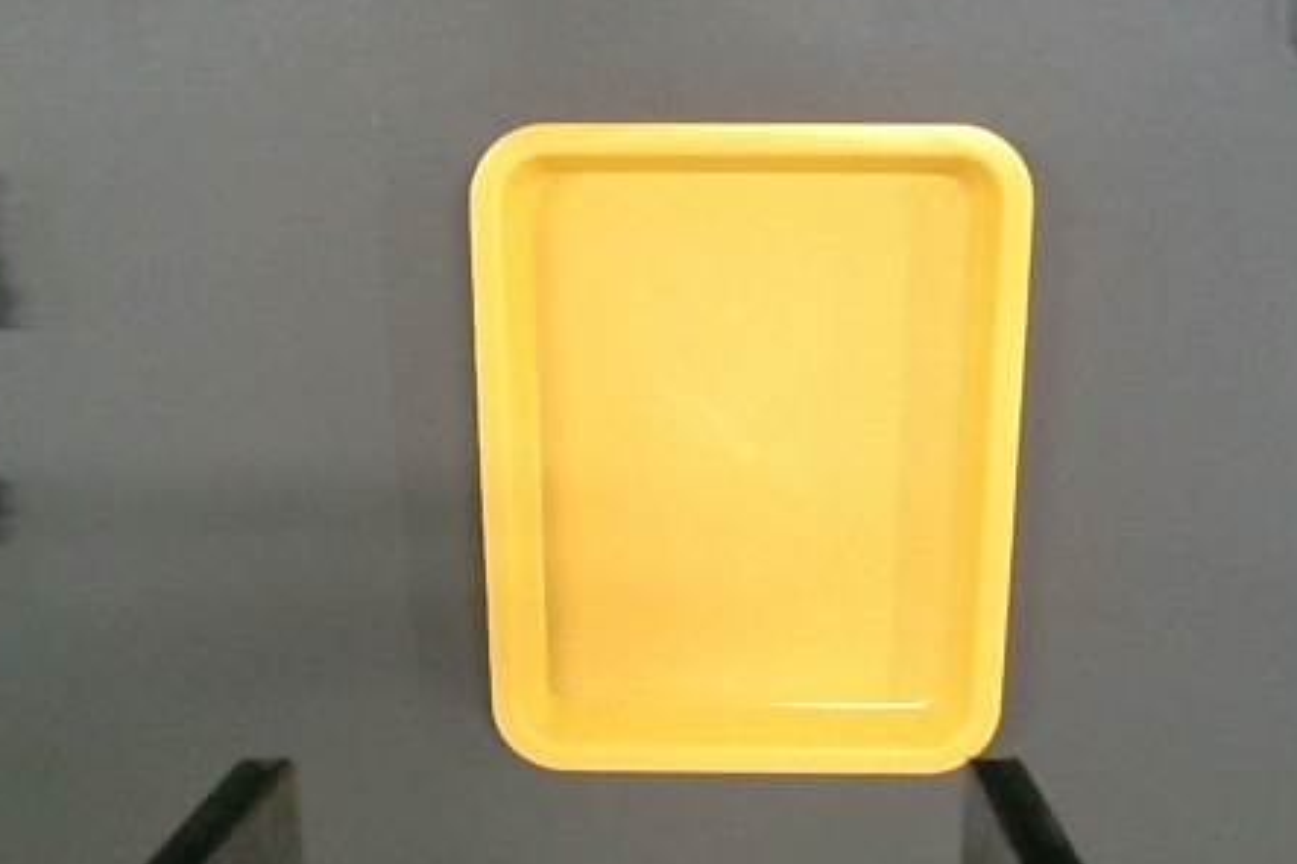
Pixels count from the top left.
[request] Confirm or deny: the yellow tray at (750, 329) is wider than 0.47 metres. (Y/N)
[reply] N
